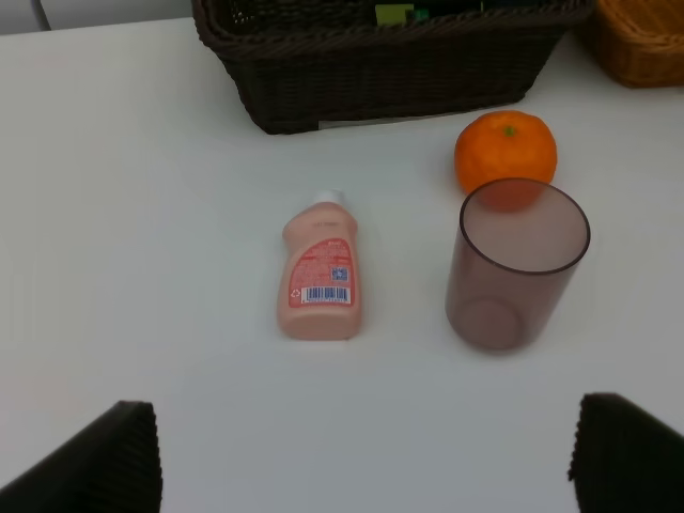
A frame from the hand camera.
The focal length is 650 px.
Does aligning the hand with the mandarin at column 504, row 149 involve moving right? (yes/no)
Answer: yes
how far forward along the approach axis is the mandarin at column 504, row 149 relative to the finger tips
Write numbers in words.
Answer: thirty-five centimetres
